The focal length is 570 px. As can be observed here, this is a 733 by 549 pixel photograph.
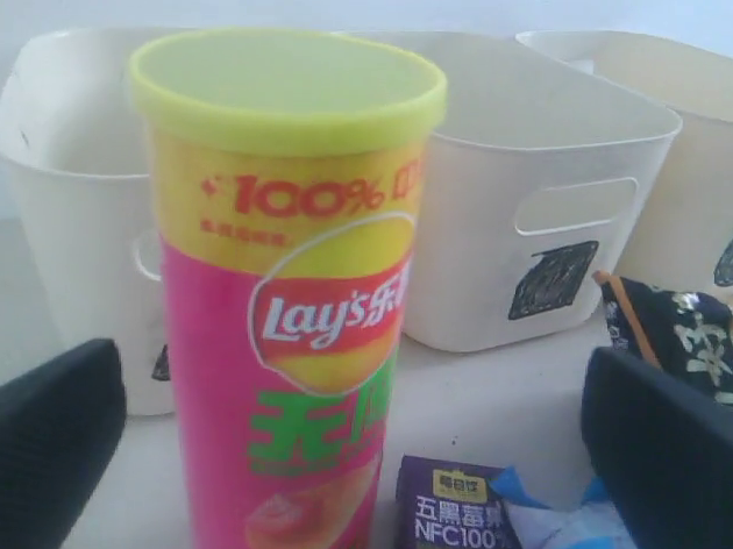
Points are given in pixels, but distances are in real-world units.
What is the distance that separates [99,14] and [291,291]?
1.213 ft

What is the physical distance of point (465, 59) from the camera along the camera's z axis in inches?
19.59

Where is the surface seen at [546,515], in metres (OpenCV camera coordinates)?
(0.067, 0.090, 0.220)

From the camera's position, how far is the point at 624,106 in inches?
14.75

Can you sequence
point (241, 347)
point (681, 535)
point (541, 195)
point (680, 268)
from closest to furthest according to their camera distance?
point (681, 535), point (241, 347), point (541, 195), point (680, 268)

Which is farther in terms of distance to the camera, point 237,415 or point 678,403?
point 237,415

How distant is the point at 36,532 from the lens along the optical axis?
0.092 meters

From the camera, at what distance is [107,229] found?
0.745 ft

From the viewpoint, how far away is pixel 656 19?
1.883ft

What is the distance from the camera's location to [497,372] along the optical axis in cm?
35.7

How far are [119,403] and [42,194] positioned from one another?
0.136 meters

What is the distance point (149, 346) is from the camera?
0.271m

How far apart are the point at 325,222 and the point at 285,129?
0.022 metres

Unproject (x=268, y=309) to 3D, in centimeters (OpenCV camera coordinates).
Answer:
(-2.2, 0.8, 12.9)

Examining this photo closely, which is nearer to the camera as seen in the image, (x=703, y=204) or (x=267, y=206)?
(x=267, y=206)

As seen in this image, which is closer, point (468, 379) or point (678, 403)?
point (678, 403)

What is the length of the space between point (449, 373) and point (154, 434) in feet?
0.557

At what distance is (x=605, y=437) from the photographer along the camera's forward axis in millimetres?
116

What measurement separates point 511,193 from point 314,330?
0.183 m

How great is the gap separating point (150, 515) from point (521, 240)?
0.227 metres

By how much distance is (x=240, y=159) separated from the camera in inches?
4.22

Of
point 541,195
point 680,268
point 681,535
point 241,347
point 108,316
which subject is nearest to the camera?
point 681,535

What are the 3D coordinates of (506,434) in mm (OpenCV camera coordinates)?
(76, 86, 316)
